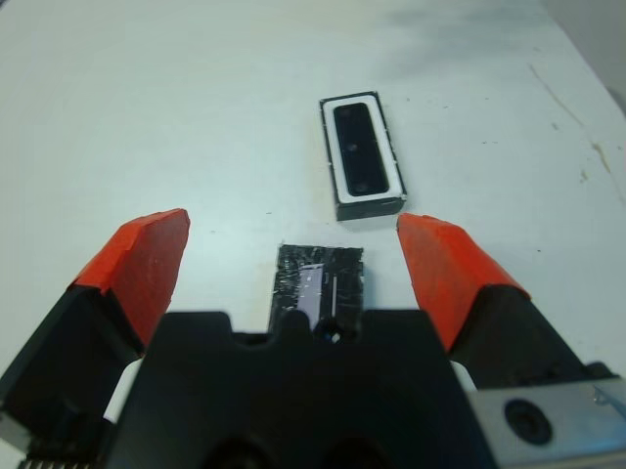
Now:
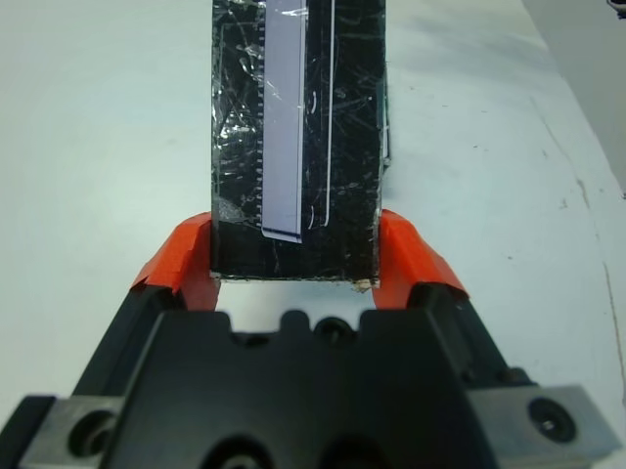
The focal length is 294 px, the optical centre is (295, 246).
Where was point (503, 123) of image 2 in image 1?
[506, 105]
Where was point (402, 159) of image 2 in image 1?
[415, 175]
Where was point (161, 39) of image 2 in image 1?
[179, 132]
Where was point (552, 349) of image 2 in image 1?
[593, 327]
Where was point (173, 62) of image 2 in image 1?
[195, 151]
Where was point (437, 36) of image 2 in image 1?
[420, 28]
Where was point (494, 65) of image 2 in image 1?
[484, 41]
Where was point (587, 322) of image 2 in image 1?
[623, 292]
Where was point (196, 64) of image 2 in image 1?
[214, 147]
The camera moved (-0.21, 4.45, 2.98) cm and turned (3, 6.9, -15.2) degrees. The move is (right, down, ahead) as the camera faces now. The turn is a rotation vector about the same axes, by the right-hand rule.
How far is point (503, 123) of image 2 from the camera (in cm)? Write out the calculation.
Same point in image 1: (506, 105)
Lens distortion: small
Corrected for the turn = (506, 105) rotated by (-3, -6.9, 15.2) degrees = (478, 183)
Shift in y = 183 - 123 = 60 px
Pixels from centre = 183 - 246 = -63 px
Depth = (focal length * move down - pixels from centre * move ahead) / shift = (294 * 4.45 - (-63) * 2.98) / 60 = (1308.3 - (-187.74)) / 60 = 1496.04 / 60 = 24.9 cm
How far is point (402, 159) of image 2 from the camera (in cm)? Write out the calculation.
Same point in image 1: (415, 175)
Lens distortion: small
Corrected for the turn = (415, 175) rotated by (-3, -6.9, 15.2) degrees = (386, 221)
Shift in y = 221 - 159 = 62 px
Pixels from centre = 221 - 246 = -25 px
Depth = (focal length * move down - pixels from centre * move ahead) / shift = (294 * 4.45 - (-25) * 2.98) / 62 = (1308.3 - (-74.5)) / 62 = 1382.8 / 62 = 22.3 cm
